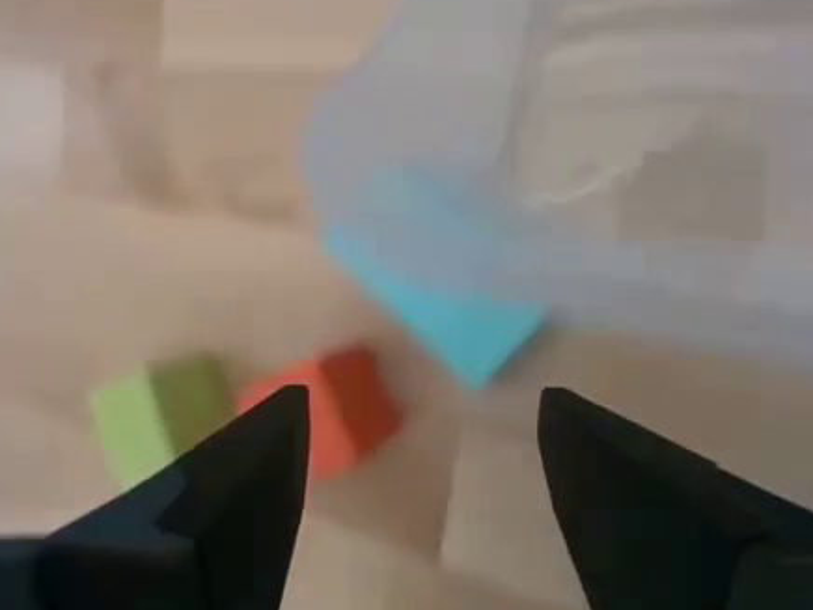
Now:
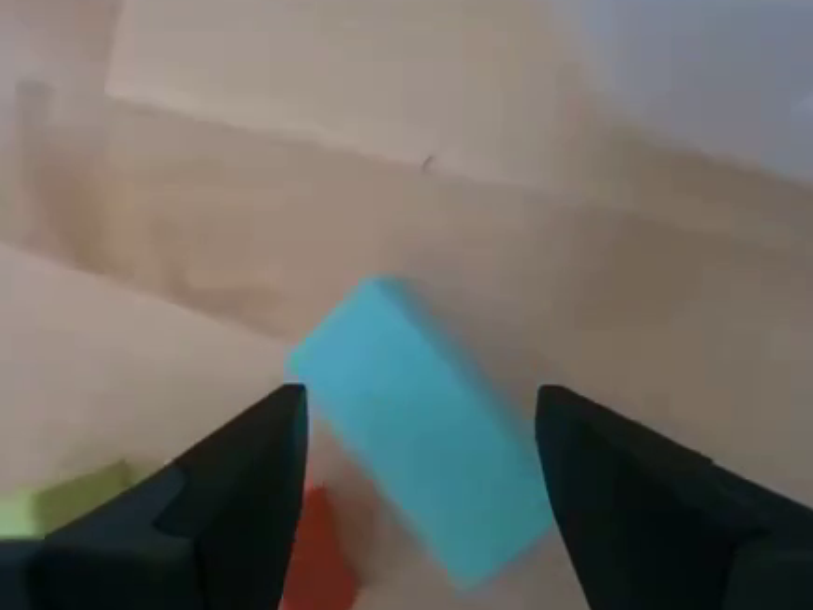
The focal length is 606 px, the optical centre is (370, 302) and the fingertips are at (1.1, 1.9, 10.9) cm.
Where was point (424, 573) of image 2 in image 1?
[448, 390]
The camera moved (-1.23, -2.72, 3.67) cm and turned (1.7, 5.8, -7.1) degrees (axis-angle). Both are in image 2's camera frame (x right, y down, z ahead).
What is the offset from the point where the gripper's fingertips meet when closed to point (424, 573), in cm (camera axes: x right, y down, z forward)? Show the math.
In image 1: (448, 390)
Lens distortion: small
Without the rotation = (448, 390) rotated by (-1.7, -5.8, 7.1) degrees = (374, 413)
Parallax in y = 413 - 573 = -160 px
Pixels from centre = 413 - 302 = 111 px
Depth = (focal length * move down - pixels from centre * move ahead) / parallax = (606 * (-2.72) - 111 * 3.67) / (-160) = (-1648.32 - 407.37) / (-160) = -2055.69 / (-160) = 12.8 cm
Right of the camera = (x - centre x) * depth / focal length = (424 - 370) * 12.8 / 606 = 1.1 cm
Down from the camera = (y - centre y) * depth / focal length = (573 - 302) * 12.8 / 606 = 5.7 cm
Offset = (right, down, depth) - fingertips = (1.1, 5.7, 12.8) - (1.1, 1.9, 10.9) = (0.0, 3.8, 1.9) cm
Between the fingers? no
